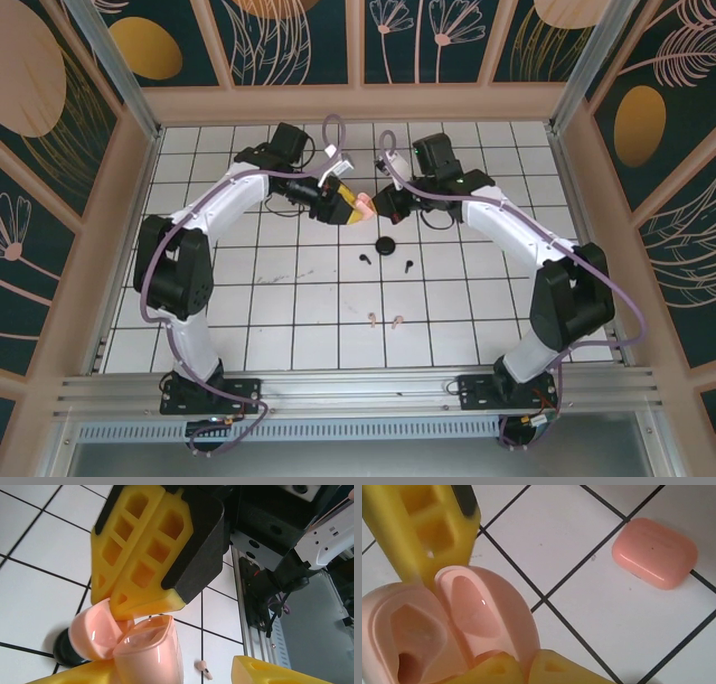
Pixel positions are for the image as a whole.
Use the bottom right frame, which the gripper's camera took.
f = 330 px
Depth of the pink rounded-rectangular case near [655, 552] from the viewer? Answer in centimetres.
24.6 centimetres
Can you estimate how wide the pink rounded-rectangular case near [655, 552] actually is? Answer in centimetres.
5.9 centimetres
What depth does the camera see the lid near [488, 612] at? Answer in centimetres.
8.6 centimetres
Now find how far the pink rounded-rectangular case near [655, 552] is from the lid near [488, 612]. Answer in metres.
0.196 metres
